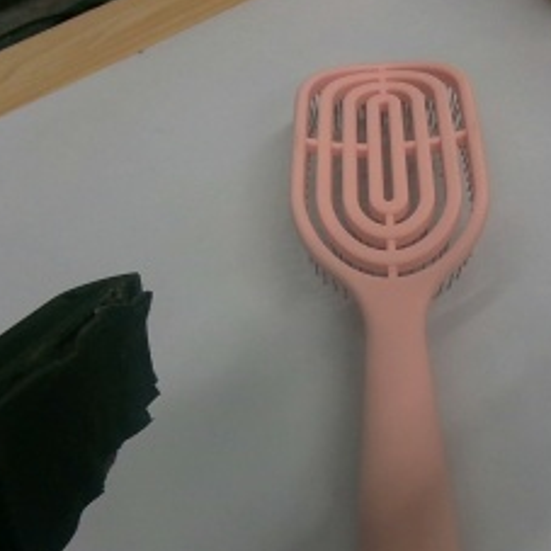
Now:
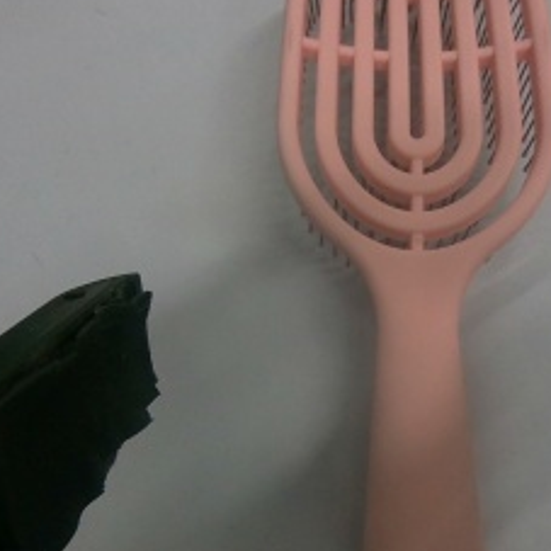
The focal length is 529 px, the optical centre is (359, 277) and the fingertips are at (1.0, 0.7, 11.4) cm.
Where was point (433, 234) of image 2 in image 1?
[404, 265]
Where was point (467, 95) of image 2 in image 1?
[422, 171]
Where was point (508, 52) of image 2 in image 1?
[450, 139]
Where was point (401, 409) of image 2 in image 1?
[386, 401]
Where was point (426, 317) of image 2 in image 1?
[400, 323]
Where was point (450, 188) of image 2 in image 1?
[414, 233]
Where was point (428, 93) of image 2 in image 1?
[395, 171]
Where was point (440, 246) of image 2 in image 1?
[410, 273]
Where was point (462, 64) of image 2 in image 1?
[418, 150]
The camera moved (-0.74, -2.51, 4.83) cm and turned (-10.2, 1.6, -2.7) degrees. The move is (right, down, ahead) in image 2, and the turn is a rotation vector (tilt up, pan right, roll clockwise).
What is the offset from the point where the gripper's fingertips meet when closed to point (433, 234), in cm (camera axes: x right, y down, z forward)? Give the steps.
Match in image 1: (404, 265)
Lens distortion: small
Without the rotation = (404, 265) rotated by (10.2, -1.6, 2.7) degrees = (393, 171)
Parallax in y = 171 - 234 = -63 px
Pixels from centre = 171 - 277 = -106 px
Depth = (focal length * move down - pixels from centre * move ahead) / parallax = (529 * (-2.51) - (-106) * 4.83) / (-63) = (-1327.79 - (-511.98)) / (-63) = -815.81 / (-63) = 12.9 cm
Right of the camera = (x - centre x) * depth / focal length = (433 - 359) * 12.9 / 529 = 1.8 cm
Down from the camera = (y - centre y) * depth / focal length = (234 - 277) * 12.9 / 529 = -1.0 cm
From the fingertips = (right, down, depth) - fingertips = (1.8, -1.0, 12.9) - (1.0, 0.7, 11.4) = (0.8, -1.7, 1.5) cm
Between the fingers? no
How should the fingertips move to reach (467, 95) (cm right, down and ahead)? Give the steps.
Match in image 1: (422, 171)
Lens distortion: small
Without the rotation = (422, 171) rotated by (10.2, -1.6, 2.7) degrees = (417, 72)
Parallax in x = 417 - 467 = -50 px
Pixels from centre = 417 - 359 = 58 px
Depth = (focal length * move right - pixels from centre * move ahead) / parallax = (529 * (-0.74) - 58 * 4.83) / (-50) = (-391.46 - 280.14) / (-50) = -671.6 / (-50) = 13.4 cm
Right of the camera = (x - centre x) * depth / focal length = (467 - 359) * 13.4 / 529 = 2.7 cm
Down from the camera = (y - centre y) * depth / focal length = (95 - 277) * 13.4 / 529 = -4.6 cm
From the fingertips = (right, down, depth) - fingertips = (2.7, -4.6, 13.4) - (1.0, 0.7, 11.4) = (1.7, -5.3, 2.0) cm
Between the fingers? no
